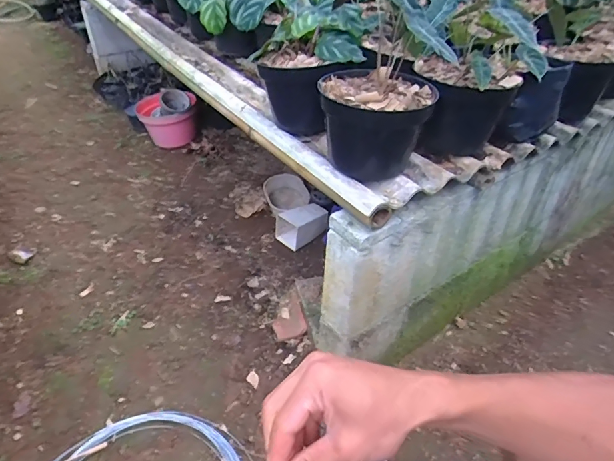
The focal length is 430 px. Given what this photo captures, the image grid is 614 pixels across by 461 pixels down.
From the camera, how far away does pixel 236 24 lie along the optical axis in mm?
1047

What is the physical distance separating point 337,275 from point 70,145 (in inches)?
57.12

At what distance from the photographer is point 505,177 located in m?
0.807

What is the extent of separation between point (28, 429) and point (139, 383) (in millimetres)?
203

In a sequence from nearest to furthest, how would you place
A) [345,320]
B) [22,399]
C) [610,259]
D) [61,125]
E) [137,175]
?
[345,320] → [22,399] → [610,259] → [137,175] → [61,125]

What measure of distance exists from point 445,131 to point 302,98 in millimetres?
257

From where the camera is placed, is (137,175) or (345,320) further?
(137,175)

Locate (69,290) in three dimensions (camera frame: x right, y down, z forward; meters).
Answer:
(-0.604, 0.152, 1.086)

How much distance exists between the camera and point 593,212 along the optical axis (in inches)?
48.78

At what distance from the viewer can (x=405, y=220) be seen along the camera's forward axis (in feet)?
2.237

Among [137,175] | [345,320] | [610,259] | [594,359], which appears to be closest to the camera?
[345,320]

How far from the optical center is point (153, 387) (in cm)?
87.9

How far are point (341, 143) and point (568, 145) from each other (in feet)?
1.764

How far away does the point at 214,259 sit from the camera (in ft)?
3.887

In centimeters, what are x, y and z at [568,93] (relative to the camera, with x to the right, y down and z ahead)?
(47.5, -24.9, 77.8)

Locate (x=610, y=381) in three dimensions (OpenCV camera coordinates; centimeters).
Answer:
(25.2, 12.5, 36.3)

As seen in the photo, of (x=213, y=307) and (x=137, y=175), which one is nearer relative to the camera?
(x=213, y=307)

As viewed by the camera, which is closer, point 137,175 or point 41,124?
point 137,175

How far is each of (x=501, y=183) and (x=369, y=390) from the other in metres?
0.611

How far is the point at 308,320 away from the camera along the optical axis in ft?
3.178

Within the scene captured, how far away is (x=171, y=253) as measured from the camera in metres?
1.200

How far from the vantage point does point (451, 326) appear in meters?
1.000

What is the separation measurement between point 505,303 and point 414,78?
2.137 feet
